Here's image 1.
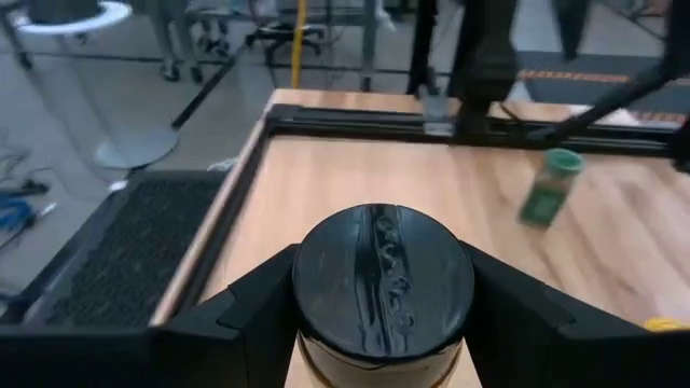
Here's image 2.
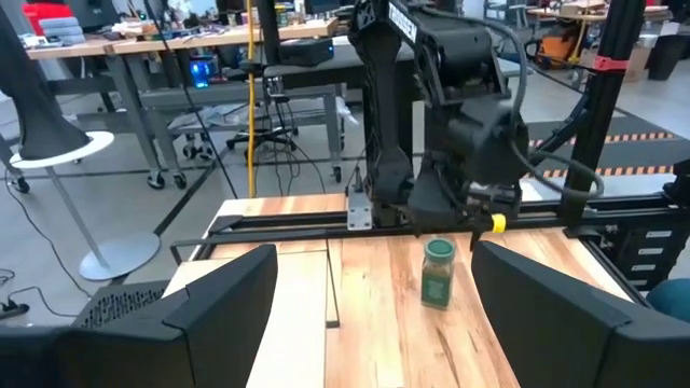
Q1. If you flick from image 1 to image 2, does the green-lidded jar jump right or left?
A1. left

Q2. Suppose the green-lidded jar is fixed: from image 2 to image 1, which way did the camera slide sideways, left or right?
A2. left

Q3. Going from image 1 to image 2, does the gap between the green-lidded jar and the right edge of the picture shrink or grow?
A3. grow

